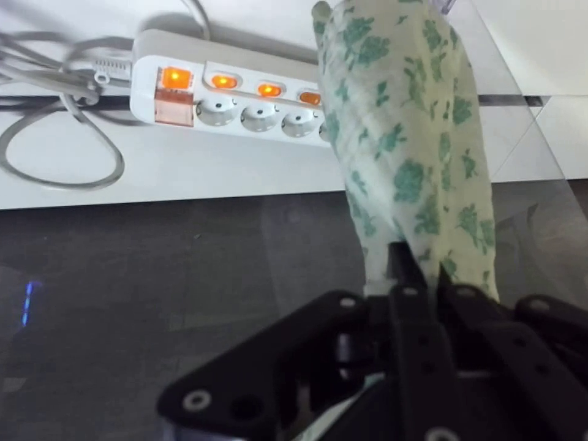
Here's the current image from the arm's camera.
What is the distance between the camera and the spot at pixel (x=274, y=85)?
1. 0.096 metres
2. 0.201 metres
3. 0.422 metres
3.
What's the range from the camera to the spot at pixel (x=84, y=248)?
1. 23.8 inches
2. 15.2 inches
1.
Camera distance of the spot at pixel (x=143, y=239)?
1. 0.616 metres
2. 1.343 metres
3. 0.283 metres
1.
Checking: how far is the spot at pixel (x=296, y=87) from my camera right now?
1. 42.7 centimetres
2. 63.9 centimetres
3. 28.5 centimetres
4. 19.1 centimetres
1.
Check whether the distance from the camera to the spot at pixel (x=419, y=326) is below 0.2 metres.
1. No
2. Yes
2.
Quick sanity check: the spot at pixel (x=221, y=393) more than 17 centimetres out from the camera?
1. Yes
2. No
2.
